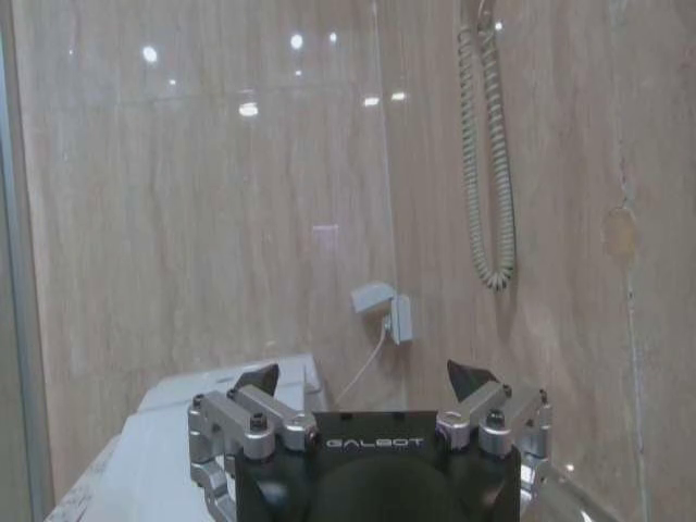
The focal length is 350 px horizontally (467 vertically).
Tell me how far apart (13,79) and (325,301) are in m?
1.02

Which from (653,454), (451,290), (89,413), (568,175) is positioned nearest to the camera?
(653,454)

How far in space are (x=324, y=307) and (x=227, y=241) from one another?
32.6 cm

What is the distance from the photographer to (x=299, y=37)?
3.607 ft

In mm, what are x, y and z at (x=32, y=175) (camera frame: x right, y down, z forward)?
(-941, -199, 1024)

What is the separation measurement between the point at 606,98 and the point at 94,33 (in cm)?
130.8

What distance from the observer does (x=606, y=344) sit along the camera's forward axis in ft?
1.06

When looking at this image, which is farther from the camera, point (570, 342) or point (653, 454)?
point (570, 342)

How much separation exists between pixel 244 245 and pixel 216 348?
243mm

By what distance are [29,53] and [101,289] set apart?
56.3 cm

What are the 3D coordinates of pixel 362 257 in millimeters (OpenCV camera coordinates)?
(32, -21, 1081)

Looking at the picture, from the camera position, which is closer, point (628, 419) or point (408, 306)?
point (628, 419)

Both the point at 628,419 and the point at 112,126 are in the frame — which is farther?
the point at 112,126

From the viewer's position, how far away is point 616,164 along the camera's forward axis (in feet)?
0.98

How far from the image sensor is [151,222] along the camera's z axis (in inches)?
41.04

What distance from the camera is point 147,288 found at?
103.2 cm

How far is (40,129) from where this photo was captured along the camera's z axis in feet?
3.39

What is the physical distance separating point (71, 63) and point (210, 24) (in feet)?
1.37

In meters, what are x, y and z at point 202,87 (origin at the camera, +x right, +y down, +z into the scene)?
(-0.455, -0.408, 1.067)

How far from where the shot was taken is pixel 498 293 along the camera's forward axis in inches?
20.41

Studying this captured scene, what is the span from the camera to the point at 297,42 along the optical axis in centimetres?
109.8

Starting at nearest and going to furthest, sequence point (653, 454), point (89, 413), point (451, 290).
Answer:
point (653, 454) → point (451, 290) → point (89, 413)

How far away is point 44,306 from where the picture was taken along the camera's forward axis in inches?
39.50
